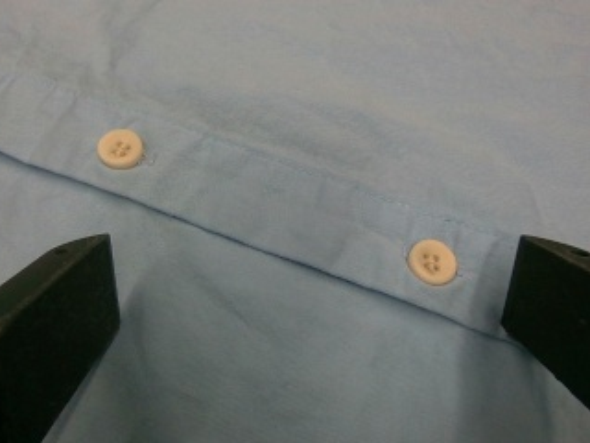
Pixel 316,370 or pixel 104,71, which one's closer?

pixel 316,370

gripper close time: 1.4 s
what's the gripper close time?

The gripper close time is 1.4 s.

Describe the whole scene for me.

Light blue fabric fills the view, with a stitched band running diagonally from the upper left down to the right. Two cream buttons sit on the band, each next to a buttonhole. Dark gripper fingers come in from the left and right edges.

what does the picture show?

A close-up of light blue buttoned fabric, seen between two dark gripper fingers.

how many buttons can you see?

Two buttons.

